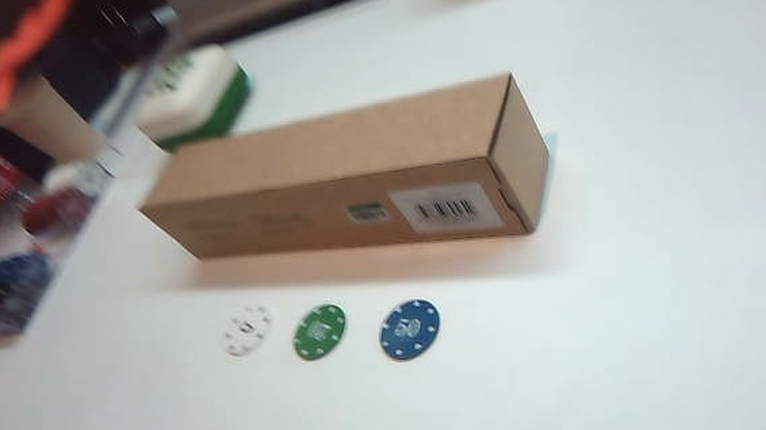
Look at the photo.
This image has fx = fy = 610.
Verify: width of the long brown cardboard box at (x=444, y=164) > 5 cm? Yes.
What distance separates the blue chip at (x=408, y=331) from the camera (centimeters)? 35.6 cm.
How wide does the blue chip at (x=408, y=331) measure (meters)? 0.038 m.
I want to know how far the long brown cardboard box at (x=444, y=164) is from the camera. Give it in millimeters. 327 mm.
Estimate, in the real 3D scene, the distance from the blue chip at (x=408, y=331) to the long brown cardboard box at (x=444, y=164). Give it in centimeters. 9.9 cm.
